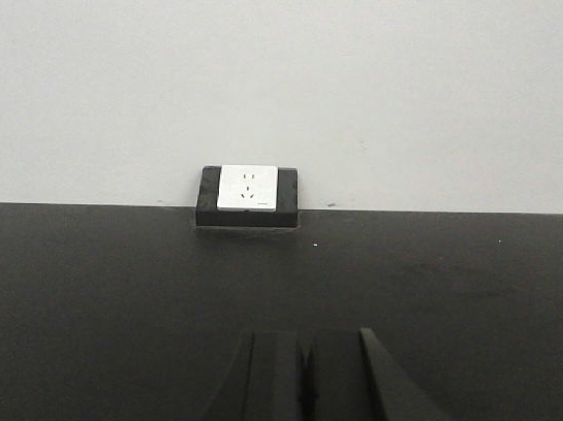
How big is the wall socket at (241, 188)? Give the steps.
Actual size ~ 8.5 cm
Endpoints: (219, 188), (277, 188)
Size in pixels = 277 - 219 = 58 px
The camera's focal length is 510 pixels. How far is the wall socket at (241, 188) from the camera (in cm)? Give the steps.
Distance = focal length * actual size / size in pixels = 510 * 8.5 / 58 = 74.7 cm
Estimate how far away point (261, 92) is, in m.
0.77
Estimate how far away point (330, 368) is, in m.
0.10
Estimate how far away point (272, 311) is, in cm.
51.4
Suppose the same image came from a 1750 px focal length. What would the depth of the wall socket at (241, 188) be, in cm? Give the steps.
Distance = focal length * actual size / size in pixels = 1750 * 8.5 / 58 = 256.5 cm
